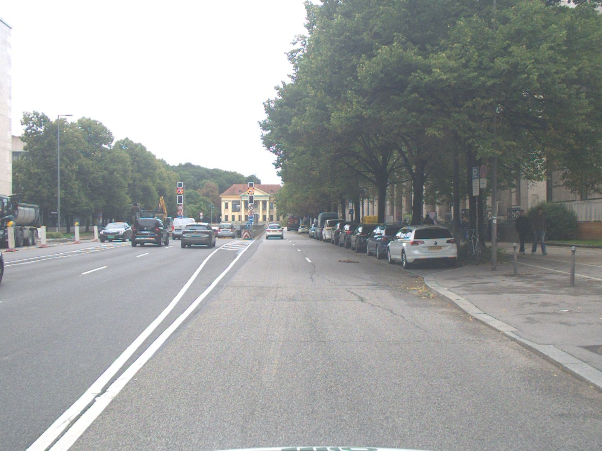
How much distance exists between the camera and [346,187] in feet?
170

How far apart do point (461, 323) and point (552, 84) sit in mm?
9985

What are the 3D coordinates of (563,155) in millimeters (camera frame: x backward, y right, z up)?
(-19886, 8557, 2201)

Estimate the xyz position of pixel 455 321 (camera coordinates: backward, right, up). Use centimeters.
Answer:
(-952, 241, -143)

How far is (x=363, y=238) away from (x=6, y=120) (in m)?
43.1

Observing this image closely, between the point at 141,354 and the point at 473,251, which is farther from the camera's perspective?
the point at 473,251

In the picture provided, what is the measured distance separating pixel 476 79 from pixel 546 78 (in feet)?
6.52

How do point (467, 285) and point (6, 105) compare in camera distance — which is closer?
point (467, 285)

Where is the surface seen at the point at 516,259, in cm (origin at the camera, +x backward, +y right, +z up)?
(-2111, 748, -111)

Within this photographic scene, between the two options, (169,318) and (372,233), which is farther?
(372,233)

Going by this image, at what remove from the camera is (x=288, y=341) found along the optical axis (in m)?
7.83

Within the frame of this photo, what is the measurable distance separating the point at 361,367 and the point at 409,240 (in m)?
15.0

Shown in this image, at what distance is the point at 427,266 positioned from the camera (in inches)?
833

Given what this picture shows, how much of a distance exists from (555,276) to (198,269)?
10239 mm

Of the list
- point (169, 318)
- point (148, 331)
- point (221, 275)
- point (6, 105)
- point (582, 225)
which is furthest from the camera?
point (6, 105)

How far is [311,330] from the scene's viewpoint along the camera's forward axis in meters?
8.71

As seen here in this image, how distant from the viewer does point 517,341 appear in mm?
7893

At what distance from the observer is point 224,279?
16144 millimetres

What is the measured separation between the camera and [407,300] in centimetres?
1219

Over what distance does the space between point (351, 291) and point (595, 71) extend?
10187 mm

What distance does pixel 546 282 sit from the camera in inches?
552

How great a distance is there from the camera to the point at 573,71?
56.2 feet

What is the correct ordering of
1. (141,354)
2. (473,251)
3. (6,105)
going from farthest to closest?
(6,105) > (473,251) > (141,354)
